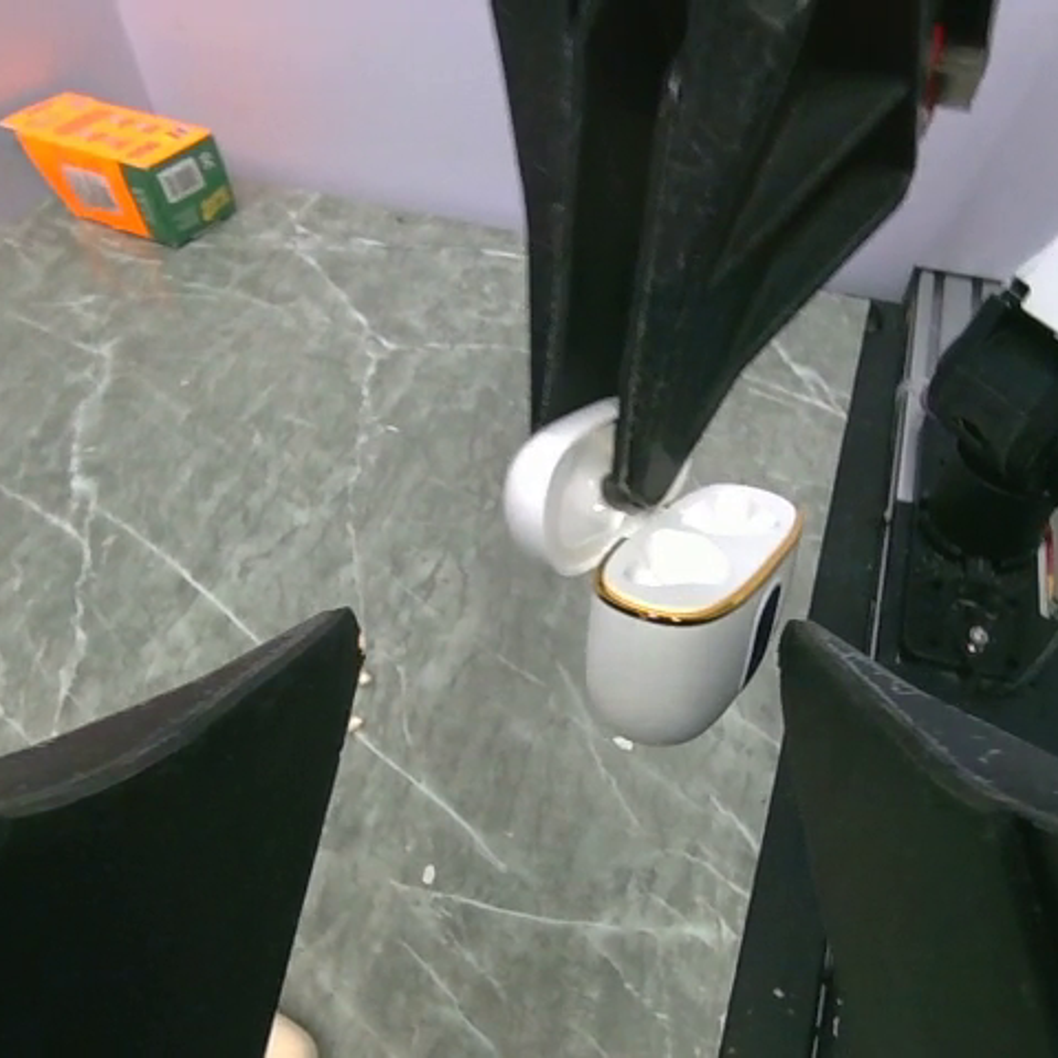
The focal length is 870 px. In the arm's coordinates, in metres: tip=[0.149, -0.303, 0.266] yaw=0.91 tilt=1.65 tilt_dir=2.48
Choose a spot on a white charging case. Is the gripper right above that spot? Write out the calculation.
White charging case: pixel (688, 571)
Going straight down, the gripper lands at: (566, 637)
Gap right in the image ≈ 0.019 m
Gap up in the image ≈ -0.006 m, after correcting for the viewing angle (in raw pixels, the point is above the landing spot)
Image right, in the arm's axes = (cos(yaw), sin(yaw)) = (cos(0.91), sin(0.91)) = (0.614, 0.790)
Image up, in the arm's axes = (-sin(yaw), cos(yaw)) = (-0.790, 0.614)
Move = gap right × image right + gap up × image up = 0.019 × (0.614, 0.790) + (-0.006) × (-0.790, 0.614) = (0.016, 0.011) m
New position = tip + move = (0.149, -0.303) + (0.016, 0.011) = (0.165, -0.292) m
Distance to move = √(0.016² + 0.011²) = 0.019 m
Lined up (within 0.02 m)? 0.019 < 0.02, so yes
